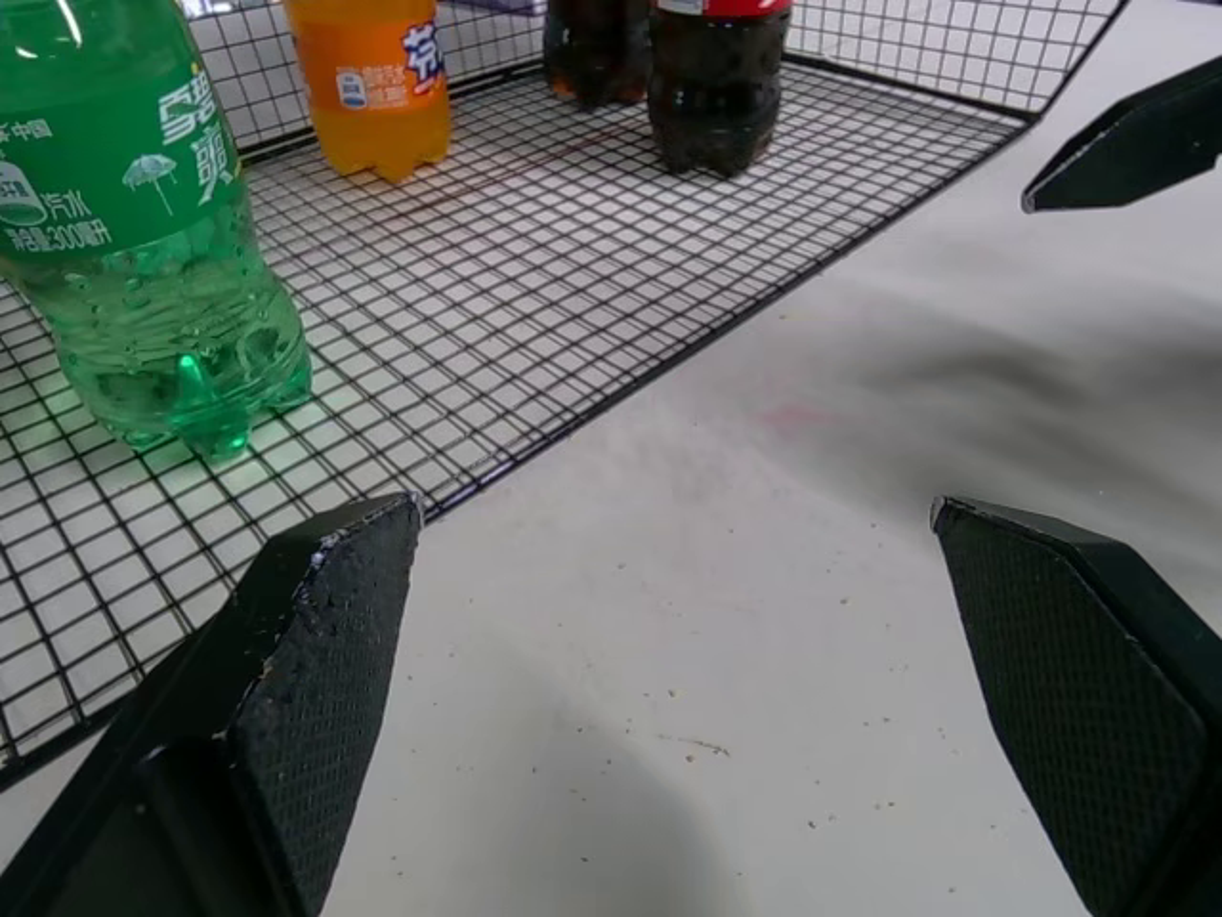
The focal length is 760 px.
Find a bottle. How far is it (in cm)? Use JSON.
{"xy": [367, 52], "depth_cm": 30.0}
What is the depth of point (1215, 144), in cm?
19.0
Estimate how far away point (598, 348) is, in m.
0.251
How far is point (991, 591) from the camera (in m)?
0.088
